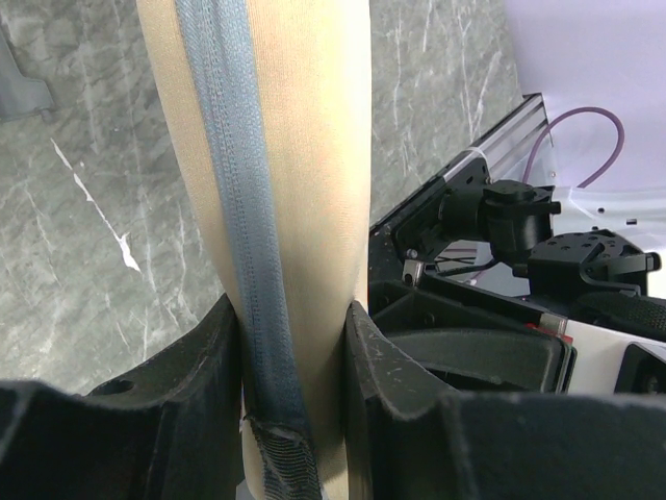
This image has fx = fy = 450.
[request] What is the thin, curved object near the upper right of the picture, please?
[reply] It is a purple cable or tube.
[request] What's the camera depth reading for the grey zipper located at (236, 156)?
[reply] The distance from the camera to the grey zipper located at (236, 156) comes out to 9.4 centimetres.
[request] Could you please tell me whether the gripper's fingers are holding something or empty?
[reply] Holding something
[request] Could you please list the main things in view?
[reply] Beige fabric item, black gripper, marbled grey surface, robot parts, purple cable
